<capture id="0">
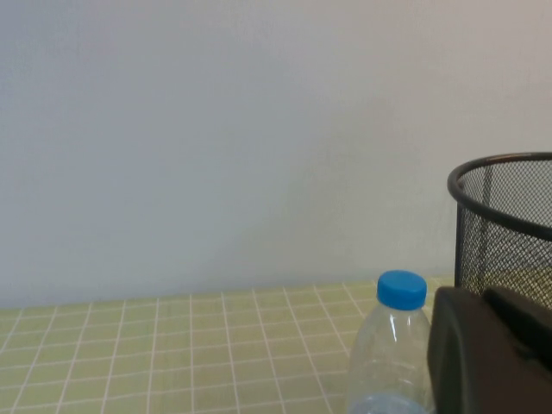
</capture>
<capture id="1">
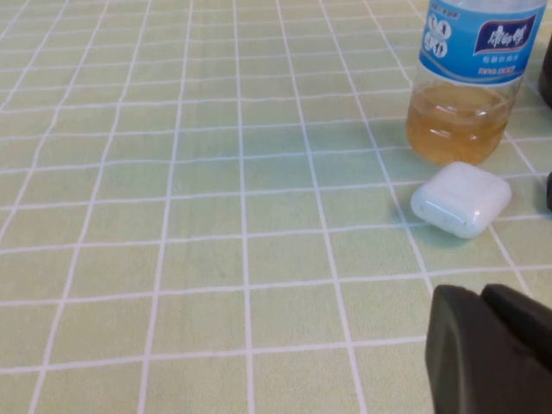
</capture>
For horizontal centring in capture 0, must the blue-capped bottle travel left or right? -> left
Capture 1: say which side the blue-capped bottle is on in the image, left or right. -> right
